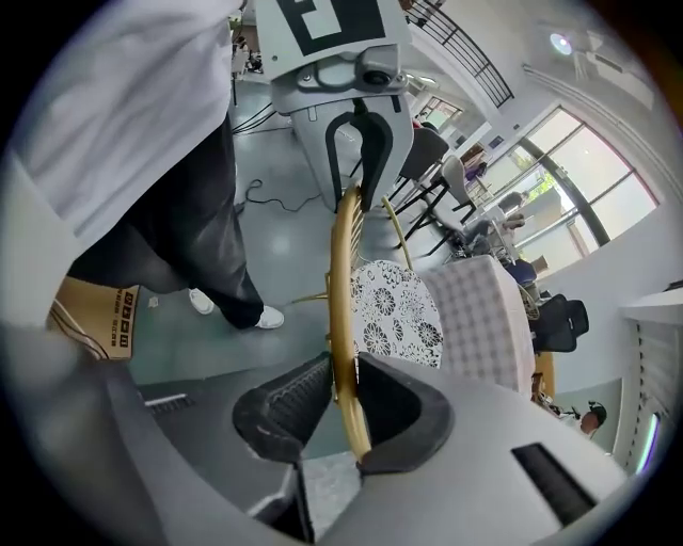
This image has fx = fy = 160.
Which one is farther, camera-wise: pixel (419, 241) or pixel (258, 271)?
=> pixel (419, 241)
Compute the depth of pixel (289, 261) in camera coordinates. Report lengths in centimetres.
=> roughly 88.5 cm
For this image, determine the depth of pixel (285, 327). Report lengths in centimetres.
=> roughly 74.6 cm
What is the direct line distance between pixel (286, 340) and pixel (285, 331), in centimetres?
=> roughly 4.7 cm
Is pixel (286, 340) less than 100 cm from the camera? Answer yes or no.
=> yes
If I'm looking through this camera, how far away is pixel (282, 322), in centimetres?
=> roughly 72.4 cm
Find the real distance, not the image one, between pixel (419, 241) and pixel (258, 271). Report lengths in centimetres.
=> roughly 157.9 cm
